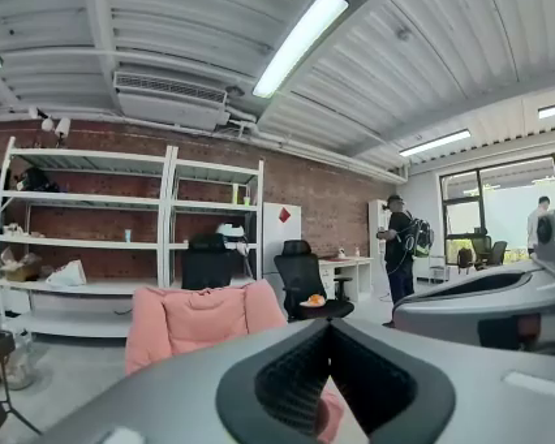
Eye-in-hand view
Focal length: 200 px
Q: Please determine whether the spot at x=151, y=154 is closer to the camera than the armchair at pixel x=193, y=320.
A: no
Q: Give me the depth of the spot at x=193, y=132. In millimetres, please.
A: 2520 millimetres
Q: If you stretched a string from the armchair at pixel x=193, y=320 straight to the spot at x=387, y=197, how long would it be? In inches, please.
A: 185.7 inches
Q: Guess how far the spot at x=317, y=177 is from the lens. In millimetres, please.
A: 3435 millimetres
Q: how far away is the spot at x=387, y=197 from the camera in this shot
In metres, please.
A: 4.264 metres
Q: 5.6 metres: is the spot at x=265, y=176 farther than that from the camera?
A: no
